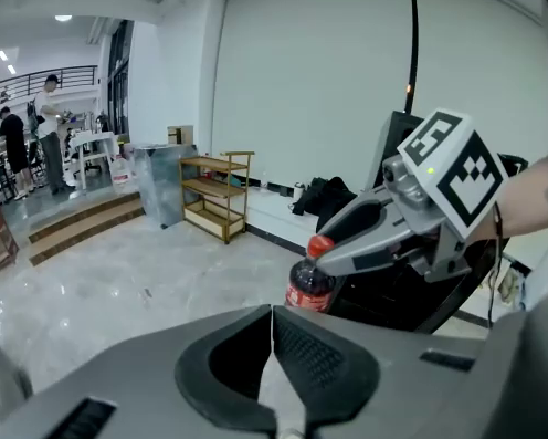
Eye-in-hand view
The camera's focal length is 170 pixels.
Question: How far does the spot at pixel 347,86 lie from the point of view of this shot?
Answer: It's roughly 99.5 centimeters from the lens.

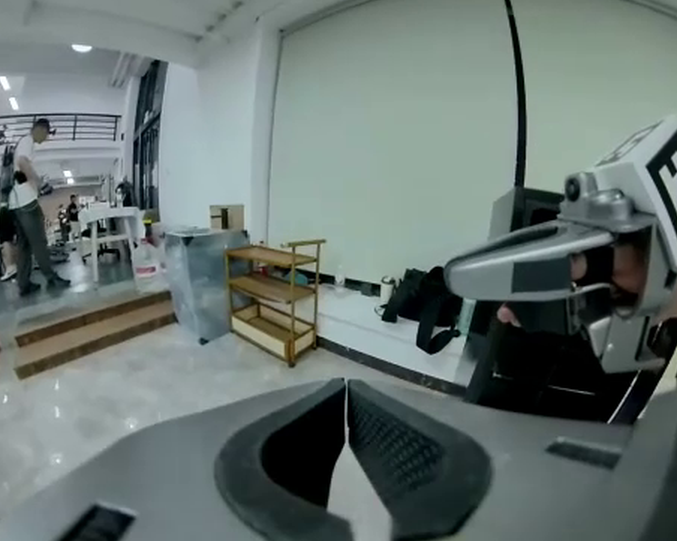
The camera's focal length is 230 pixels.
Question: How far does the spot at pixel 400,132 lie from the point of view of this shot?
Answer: It's roughly 124.6 centimeters from the lens.

